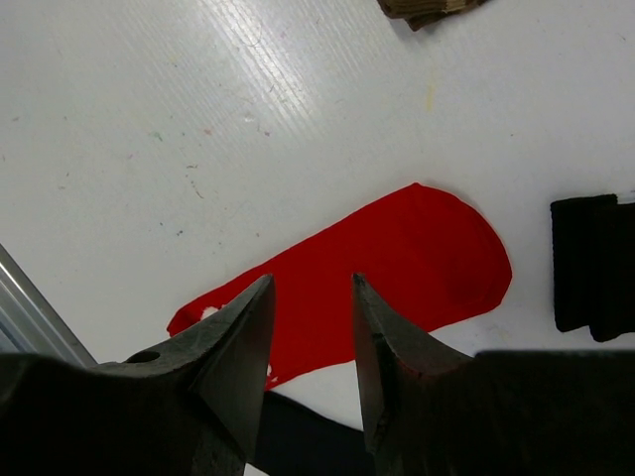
### Of the spot at (144, 372) and the spot at (612, 133), which lies nearer to the camera?
(1) the spot at (144, 372)
(2) the spot at (612, 133)
1

### Of the spot at (3, 328) and the spot at (373, 102), which lies nearer to the camera?
(1) the spot at (373, 102)
(2) the spot at (3, 328)
1

### Of the spot at (562, 155) and the spot at (243, 286), which lies nearer to the camera?
(1) the spot at (243, 286)
(2) the spot at (562, 155)
2

### Estimate the distance between the camera and the spot at (44, 228).
(1) 0.032 m
(2) 0.326 m
(3) 0.070 m
(4) 0.151 m
2

